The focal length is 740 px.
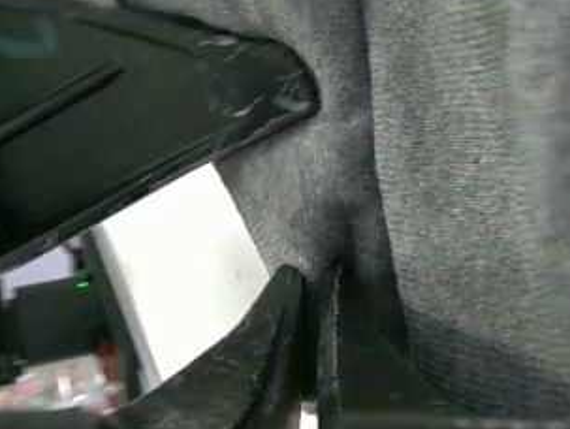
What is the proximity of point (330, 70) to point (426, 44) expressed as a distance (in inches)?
0.96

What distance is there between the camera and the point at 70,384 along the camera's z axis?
56.5 centimetres

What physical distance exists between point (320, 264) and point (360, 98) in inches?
1.21

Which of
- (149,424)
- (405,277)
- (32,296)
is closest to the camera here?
(149,424)

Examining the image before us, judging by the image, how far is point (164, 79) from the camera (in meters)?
0.13

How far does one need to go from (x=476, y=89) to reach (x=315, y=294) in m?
0.06

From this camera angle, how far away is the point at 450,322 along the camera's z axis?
0.357 feet

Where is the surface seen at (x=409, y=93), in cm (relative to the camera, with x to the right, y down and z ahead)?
(1.9, -1.9, 11.3)

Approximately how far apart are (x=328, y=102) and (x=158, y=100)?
0.102 ft

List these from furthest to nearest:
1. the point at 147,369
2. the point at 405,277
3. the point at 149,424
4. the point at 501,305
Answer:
the point at 147,369
the point at 405,277
the point at 501,305
the point at 149,424

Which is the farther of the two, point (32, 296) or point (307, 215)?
point (32, 296)

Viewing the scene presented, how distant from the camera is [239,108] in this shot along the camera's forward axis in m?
0.13

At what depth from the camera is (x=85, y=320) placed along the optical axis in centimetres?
55.8

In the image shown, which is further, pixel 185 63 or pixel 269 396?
pixel 185 63

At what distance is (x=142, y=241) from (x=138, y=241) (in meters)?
0.01

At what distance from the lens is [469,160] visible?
0.10 meters

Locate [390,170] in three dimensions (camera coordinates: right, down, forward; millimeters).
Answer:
(17, -7, 119)

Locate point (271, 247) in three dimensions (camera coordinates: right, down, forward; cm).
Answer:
(-0.2, 0.6, 14.1)

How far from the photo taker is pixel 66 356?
1.821ft

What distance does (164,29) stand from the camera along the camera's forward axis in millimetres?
131

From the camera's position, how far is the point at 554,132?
8.2cm

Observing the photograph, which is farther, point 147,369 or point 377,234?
point 147,369
